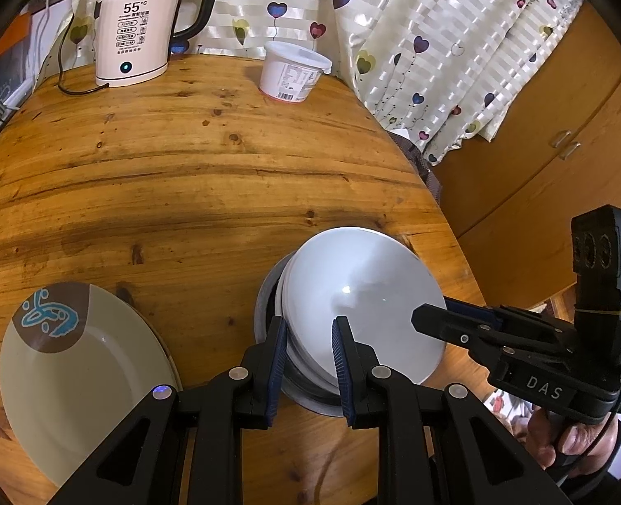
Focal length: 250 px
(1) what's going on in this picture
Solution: Black gripper jaws are positioned at a stack of bowls on a wooden table, with a plate to the left and a hand holding another gripper on the right.
(2) Of the spot at <342, 173> and the spot at <235, 282>, which sits deeper in the scene?
Solution: spot at <342, 173>
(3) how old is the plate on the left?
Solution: The photo can't tell us how old the plate is.
(4) Is it the case that the spot at <301, 352> lies farther from the camera than the spot at <158, 182>? Reply YES or NO.
Solution: NO
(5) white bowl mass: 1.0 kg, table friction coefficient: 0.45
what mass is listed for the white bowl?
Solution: 1.0 kg
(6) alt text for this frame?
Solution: Gripper over bowls on a wooden table
(7) In this image, which is closer: the metal bowl at <264, 309> or the round wooden table at <186, 169>?
Solution: metal bowl
